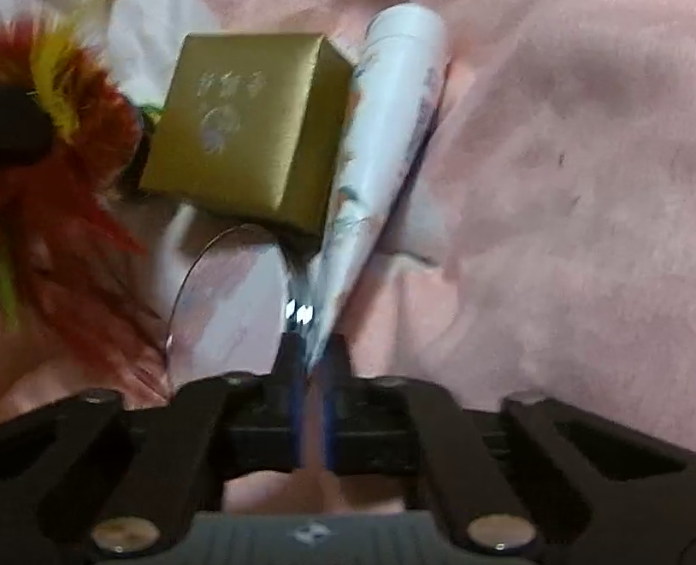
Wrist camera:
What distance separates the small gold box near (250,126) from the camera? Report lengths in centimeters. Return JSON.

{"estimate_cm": 19.2}

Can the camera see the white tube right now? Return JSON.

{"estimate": true}

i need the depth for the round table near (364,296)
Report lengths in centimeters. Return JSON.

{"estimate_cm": null}

